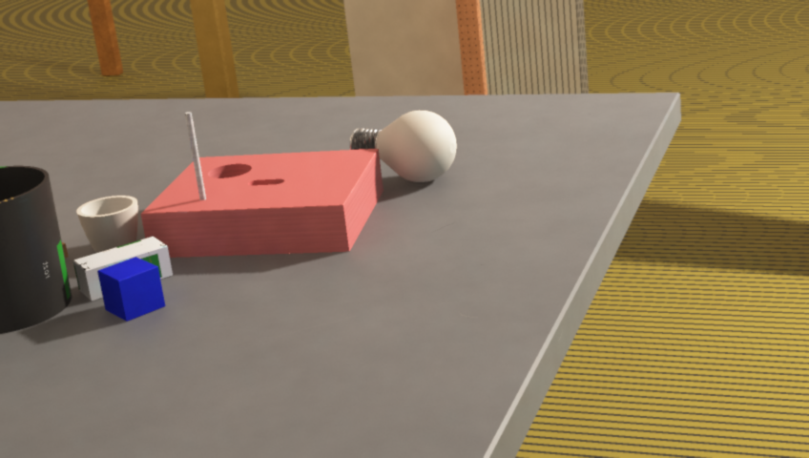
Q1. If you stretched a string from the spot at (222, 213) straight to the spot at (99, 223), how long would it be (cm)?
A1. 10 cm

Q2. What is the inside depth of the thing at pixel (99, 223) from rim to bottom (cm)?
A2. 3 cm

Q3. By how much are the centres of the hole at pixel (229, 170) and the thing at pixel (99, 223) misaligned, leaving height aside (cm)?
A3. 10 cm

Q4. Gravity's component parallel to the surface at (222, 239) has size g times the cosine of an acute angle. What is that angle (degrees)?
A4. 0 deg

